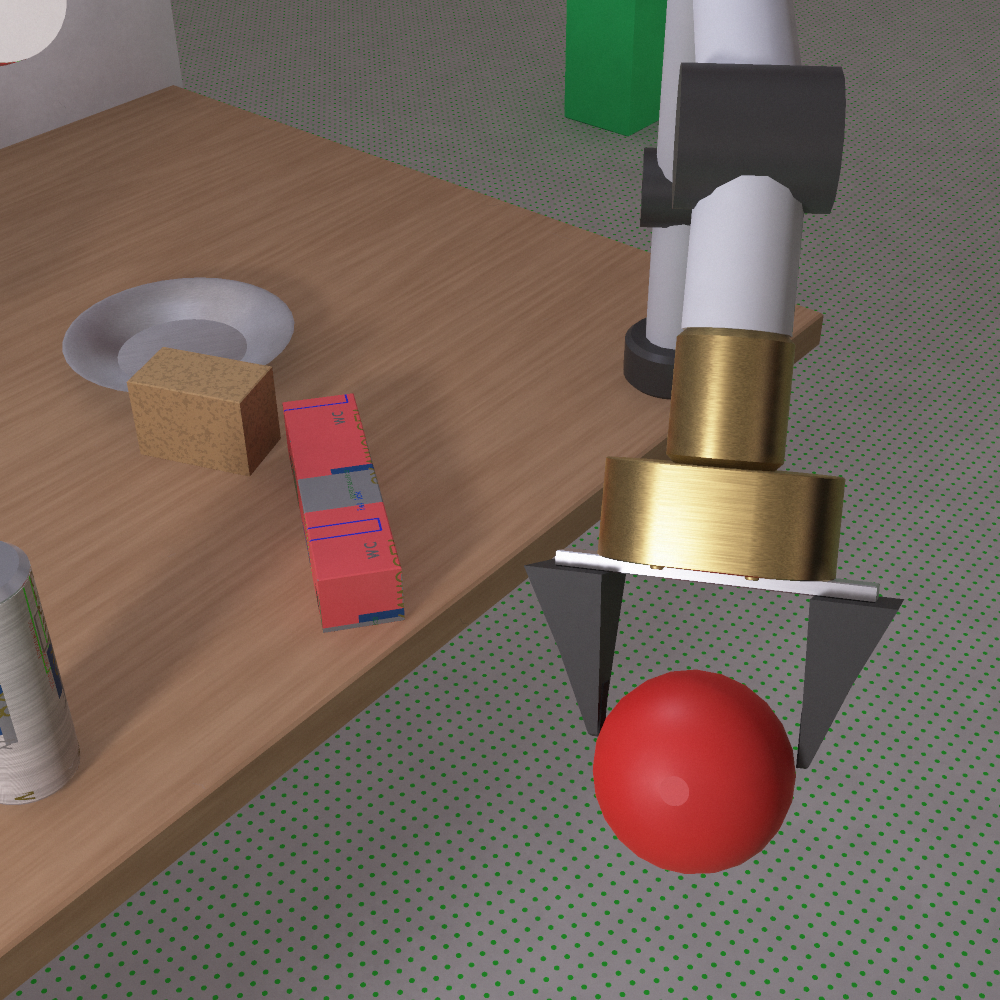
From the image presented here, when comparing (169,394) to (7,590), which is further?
(169,394)

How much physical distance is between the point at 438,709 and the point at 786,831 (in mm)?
422

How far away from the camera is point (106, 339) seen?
41.34 inches

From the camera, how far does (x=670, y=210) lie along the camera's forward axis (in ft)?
3.004

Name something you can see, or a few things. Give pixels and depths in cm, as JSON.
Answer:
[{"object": "box", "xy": [342, 515], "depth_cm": 82.7}]

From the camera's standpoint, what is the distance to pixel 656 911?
1.437 meters

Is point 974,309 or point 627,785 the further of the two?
point 974,309

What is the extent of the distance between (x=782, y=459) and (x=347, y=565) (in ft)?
1.119

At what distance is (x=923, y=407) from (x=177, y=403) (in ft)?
5.020

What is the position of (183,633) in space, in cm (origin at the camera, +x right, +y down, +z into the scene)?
(-18.0, 7.6, 80.6)

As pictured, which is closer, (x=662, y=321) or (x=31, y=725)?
(x=31, y=725)

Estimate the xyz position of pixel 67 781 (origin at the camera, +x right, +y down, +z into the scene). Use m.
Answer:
(-0.217, 0.142, 0.711)

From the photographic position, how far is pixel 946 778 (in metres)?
1.576

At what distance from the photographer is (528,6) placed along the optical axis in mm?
3701

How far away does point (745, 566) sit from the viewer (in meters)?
0.489

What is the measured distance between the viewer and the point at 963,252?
258.0 cm

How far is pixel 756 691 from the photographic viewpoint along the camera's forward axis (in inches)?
66.40

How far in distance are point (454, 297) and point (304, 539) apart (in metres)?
0.316
